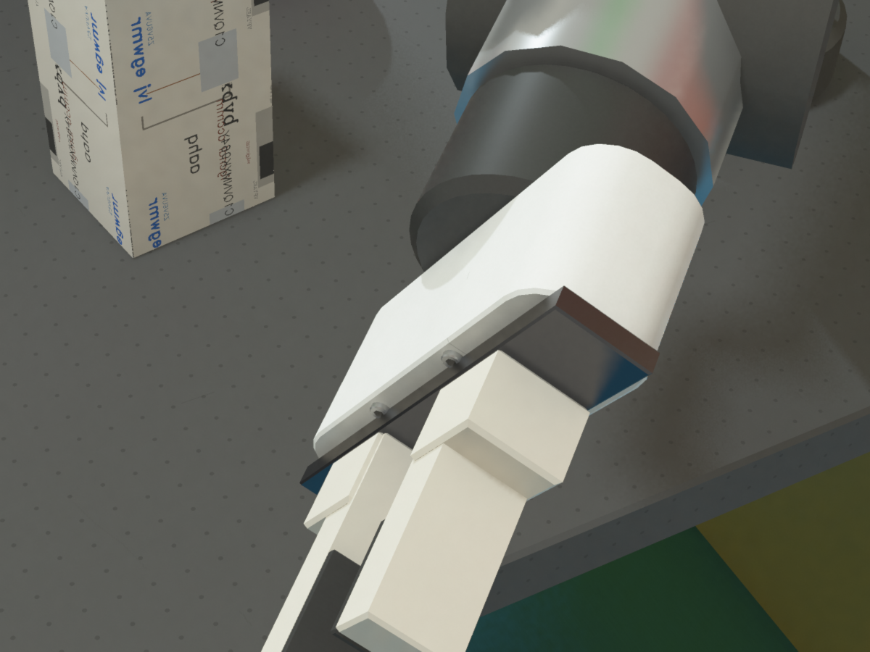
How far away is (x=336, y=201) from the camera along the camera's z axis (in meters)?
0.710

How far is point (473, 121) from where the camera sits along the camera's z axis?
1.256 feet

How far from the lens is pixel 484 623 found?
1523 millimetres

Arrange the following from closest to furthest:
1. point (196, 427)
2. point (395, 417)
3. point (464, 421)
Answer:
point (464, 421), point (395, 417), point (196, 427)

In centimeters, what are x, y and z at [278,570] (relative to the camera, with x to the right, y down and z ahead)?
(-5.4, 8.5, 56.5)

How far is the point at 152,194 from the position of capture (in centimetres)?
66.2

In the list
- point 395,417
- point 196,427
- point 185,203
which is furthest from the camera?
point 185,203

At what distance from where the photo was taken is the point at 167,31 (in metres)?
0.617

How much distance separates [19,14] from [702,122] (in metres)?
0.504

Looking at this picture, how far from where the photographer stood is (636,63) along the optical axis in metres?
0.379

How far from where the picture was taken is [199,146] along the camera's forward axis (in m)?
0.663

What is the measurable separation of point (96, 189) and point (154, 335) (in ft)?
0.246

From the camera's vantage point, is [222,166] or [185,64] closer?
[185,64]

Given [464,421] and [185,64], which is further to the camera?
[185,64]

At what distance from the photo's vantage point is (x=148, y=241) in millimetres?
676

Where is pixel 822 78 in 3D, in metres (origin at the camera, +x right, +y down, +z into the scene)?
(0.182, -0.117, 0.769)

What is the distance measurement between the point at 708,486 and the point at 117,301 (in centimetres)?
24.5

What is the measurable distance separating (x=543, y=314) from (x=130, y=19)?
0.340 meters

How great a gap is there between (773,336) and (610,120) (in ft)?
1.014

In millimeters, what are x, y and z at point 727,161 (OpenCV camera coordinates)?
(133, -75, 743)

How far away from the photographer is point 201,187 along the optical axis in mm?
677

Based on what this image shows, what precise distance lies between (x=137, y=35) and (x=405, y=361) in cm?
29.5

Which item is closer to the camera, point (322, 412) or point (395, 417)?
point (395, 417)
